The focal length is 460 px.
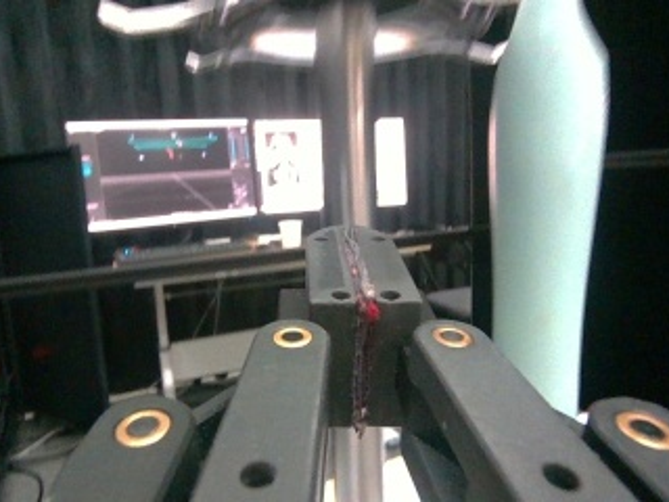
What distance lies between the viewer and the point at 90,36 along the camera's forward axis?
171.1cm

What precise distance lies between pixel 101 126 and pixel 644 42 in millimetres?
1528

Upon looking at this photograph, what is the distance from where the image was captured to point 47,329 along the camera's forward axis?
1615 millimetres

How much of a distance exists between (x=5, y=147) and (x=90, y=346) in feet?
2.805

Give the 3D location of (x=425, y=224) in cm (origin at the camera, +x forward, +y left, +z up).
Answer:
(242.9, -47.3, 13.7)

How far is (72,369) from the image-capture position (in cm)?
157.6

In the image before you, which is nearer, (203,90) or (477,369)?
(477,369)

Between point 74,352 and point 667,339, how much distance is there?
1.815 m

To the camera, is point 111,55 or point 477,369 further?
point 111,55

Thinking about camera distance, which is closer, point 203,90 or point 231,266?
point 231,266

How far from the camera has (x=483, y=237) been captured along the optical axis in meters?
1.456

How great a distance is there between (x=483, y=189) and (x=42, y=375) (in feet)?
5.731

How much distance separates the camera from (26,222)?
1544 millimetres

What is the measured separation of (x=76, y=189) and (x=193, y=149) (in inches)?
15.53

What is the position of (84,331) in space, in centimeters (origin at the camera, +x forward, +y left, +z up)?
(149.1, 85.5, -27.6)

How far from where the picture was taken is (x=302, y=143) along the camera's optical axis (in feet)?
5.535

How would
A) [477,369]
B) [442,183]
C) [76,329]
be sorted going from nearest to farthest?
[477,369] < [76,329] < [442,183]

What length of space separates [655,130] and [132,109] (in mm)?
1760

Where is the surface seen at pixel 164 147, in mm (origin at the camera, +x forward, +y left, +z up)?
(1487, 573, 348)

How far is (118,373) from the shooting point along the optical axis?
1937 mm

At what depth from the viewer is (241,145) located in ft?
5.249

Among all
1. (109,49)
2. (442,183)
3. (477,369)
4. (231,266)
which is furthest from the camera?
(442,183)

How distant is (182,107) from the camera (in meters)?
1.860
